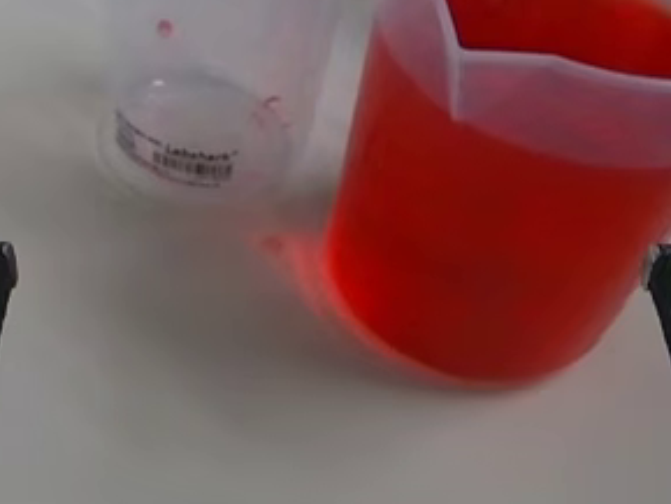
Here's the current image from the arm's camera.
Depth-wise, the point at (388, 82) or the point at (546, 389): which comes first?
the point at (388, 82)

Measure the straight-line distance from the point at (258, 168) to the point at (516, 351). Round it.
roughly 3 in

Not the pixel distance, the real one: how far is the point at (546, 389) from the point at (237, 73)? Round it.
roughly 4 in

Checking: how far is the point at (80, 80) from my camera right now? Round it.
roughly 11 in

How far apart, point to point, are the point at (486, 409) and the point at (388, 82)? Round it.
roughly 3 in

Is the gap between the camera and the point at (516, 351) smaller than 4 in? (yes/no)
no

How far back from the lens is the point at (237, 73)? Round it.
roughly 9 in

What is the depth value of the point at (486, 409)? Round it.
roughly 9 in

